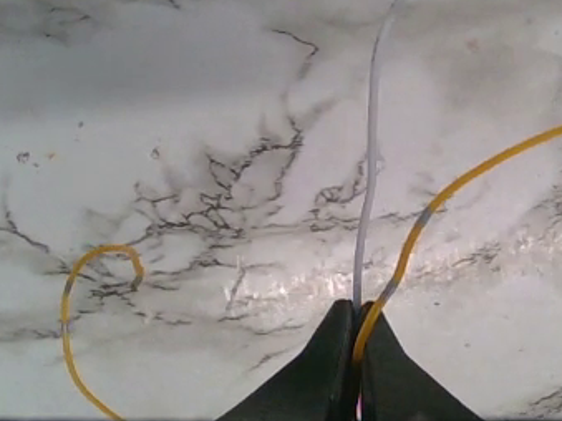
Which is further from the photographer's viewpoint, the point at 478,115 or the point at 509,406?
the point at 509,406

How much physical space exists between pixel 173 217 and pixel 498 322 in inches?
4.85

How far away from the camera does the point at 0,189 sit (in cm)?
21.1

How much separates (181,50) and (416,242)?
9.9 centimetres

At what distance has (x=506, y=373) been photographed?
0.796ft

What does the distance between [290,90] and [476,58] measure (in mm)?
59

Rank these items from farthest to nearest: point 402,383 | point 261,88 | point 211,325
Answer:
point 211,325 > point 261,88 > point 402,383

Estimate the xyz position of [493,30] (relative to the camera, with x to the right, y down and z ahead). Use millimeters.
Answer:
(66, -56, 197)

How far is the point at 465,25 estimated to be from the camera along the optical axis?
0.196 m

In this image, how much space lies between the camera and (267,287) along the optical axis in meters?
0.226

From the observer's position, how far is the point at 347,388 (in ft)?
0.307

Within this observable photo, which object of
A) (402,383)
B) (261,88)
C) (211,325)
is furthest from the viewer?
(211,325)

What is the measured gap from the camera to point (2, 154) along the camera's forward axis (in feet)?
0.680

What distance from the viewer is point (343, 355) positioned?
4.16 inches

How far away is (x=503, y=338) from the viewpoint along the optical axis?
0.777 ft

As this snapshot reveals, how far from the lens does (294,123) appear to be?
0.676ft

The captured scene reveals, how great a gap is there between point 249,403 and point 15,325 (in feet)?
0.537

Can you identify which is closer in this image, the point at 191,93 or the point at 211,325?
the point at 191,93

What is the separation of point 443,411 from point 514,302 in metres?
0.167

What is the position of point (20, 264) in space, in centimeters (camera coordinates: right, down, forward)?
(-8.3, 1.8, 22.0)

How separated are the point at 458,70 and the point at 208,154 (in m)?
0.083

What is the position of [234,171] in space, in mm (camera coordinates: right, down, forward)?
(-14, -12, 211)

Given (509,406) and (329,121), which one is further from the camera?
(509,406)
